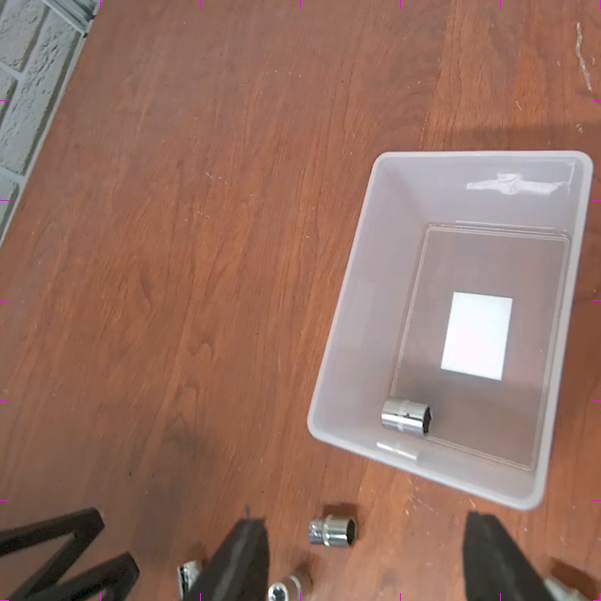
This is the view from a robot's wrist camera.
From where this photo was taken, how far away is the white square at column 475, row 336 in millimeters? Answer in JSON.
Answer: {"result_mm": 273}
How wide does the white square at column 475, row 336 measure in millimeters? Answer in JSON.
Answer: {"result_mm": 36}
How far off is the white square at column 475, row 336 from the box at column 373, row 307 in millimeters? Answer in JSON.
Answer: {"result_mm": 64}
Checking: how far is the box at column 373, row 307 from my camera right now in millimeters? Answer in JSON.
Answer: {"result_mm": 263}
